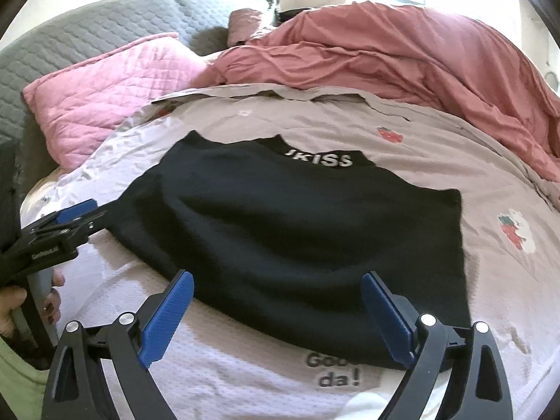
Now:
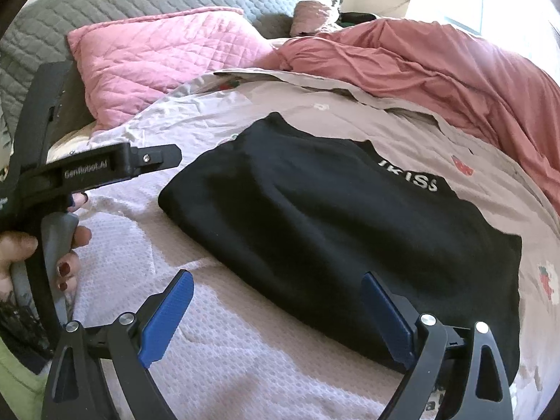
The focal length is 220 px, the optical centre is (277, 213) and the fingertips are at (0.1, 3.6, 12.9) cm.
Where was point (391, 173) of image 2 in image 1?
[297, 161]
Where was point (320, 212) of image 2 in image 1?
[218, 213]
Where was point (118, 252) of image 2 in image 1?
[81, 269]
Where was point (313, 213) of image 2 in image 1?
[212, 215]
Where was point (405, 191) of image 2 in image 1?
[309, 174]
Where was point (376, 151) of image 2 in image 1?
[286, 143]
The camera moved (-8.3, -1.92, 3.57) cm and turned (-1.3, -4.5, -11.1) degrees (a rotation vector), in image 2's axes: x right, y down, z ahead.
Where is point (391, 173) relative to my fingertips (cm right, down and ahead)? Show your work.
Same point in image 1: (297, 161)
Lens distortion: too large to triangulate
Depth by eye ≈ 23.5 cm
Right of the camera ≈ 13.7 cm
Down from the camera ≈ -4.8 cm
Offset = (right, down, depth) - fingertips = (13.7, -4.8, 23.5) - (0.1, 3.6, 12.9) = (13.6, -8.4, 10.6) cm
Between the fingers? no
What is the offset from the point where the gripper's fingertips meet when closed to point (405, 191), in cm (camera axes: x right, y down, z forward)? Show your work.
Same point in image 1: (309, 174)
Lens distortion: too large to triangulate
Depth by eye ≈ 20.8 cm
Right of the camera ≈ 13.9 cm
Down from the camera ≈ -2.4 cm
Offset = (right, down, depth) - fingertips = (13.9, -2.4, 20.8) - (0.1, 3.6, 12.9) = (13.8, -6.0, 7.9) cm
Between the fingers? no
